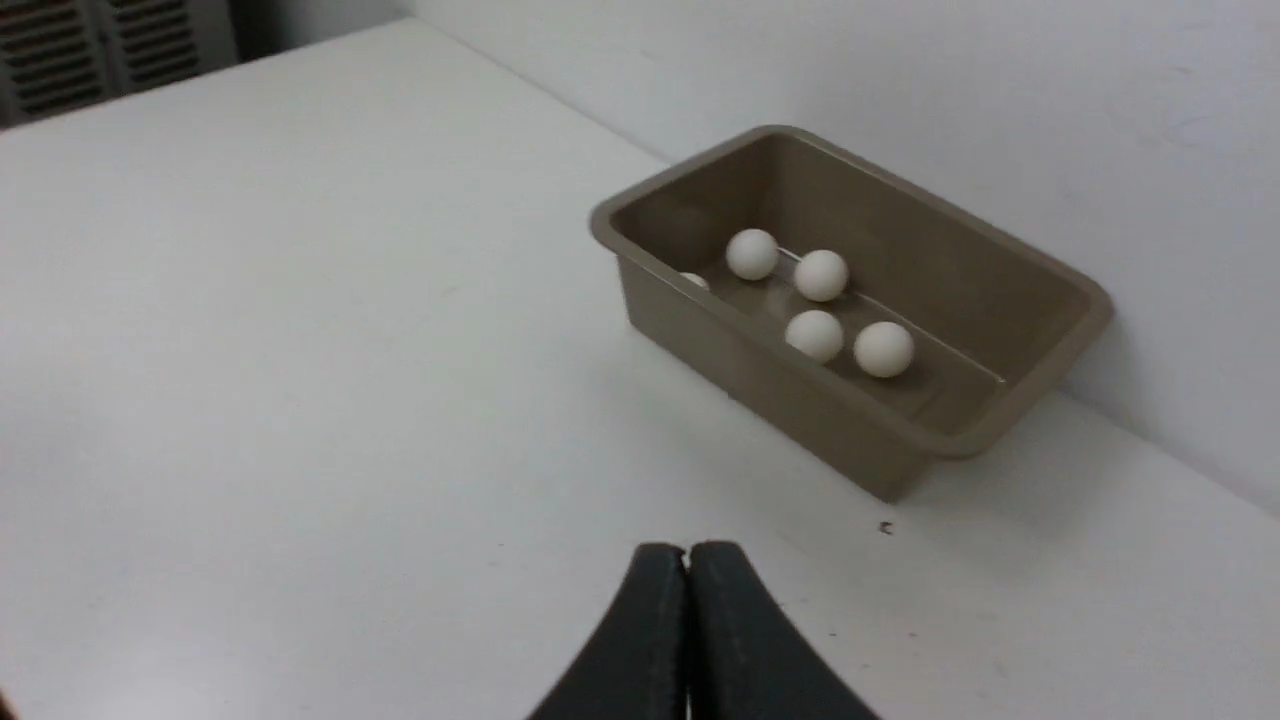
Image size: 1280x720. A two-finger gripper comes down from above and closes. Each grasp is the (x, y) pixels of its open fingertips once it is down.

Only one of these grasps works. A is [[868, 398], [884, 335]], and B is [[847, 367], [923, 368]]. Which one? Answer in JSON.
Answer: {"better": "A", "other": "blocked"}

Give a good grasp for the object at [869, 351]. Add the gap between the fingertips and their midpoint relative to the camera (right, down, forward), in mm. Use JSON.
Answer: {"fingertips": [[853, 391], [923, 360]], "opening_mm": 69, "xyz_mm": [164, 0, 647]}

